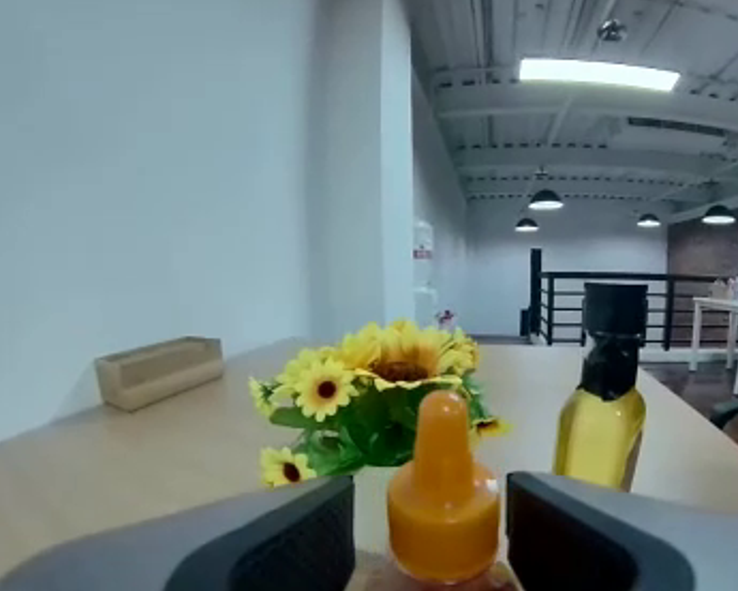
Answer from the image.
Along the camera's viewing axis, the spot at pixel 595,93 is 2.5 m out.
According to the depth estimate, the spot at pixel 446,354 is 0.2 m from the camera.
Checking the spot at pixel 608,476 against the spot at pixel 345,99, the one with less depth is the spot at pixel 608,476.
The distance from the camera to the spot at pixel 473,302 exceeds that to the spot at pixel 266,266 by 3.3 m.
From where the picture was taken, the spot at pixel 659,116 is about 2.3 m away.
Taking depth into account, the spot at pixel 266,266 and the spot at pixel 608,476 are 1.0 m apart.
